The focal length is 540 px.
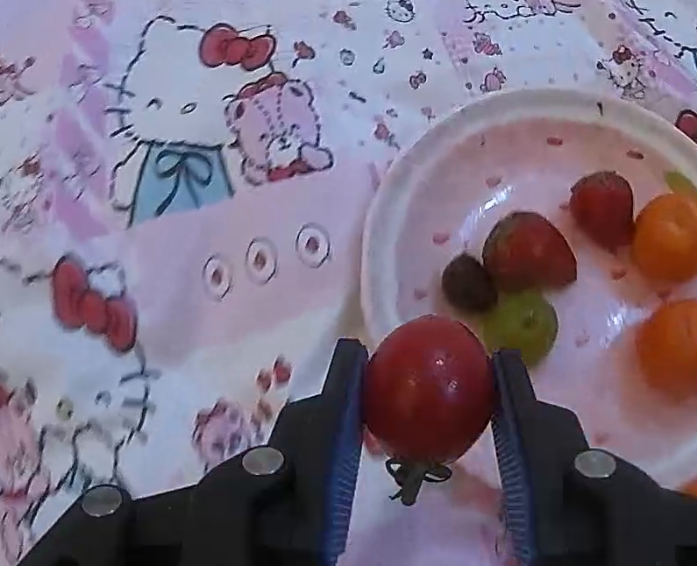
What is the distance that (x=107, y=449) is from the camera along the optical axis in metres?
0.207

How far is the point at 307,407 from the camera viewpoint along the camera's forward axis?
99 mm

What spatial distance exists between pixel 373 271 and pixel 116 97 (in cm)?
16.8

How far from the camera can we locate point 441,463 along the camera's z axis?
4.38 inches

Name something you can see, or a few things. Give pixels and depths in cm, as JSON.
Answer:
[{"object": "dark fruit", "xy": [467, 282], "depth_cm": 22.2}, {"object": "white plate", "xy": [397, 188], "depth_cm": 23.0}, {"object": "red tomato", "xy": [428, 392], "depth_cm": 10.5}, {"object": "pink cartoon-print cloth", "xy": [160, 83], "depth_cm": 26.2}, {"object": "green grape", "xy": [522, 324], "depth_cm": 20.5}]

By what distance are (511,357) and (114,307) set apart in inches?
6.93

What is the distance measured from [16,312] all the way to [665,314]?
0.930ft

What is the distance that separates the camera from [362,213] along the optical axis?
23.2cm

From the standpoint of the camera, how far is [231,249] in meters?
0.233

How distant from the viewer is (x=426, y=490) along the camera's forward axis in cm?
19.8

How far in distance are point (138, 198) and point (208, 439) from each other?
0.112 m

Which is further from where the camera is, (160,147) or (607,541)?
(160,147)

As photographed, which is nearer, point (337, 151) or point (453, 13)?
point (337, 151)

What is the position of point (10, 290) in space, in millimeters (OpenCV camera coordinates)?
(-154, 8, 211)

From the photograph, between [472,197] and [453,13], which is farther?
[453,13]

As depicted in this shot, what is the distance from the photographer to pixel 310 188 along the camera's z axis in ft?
0.775

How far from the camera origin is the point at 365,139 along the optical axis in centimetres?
24.7

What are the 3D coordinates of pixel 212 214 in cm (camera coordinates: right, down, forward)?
(-6.1, -3.0, 23.6)
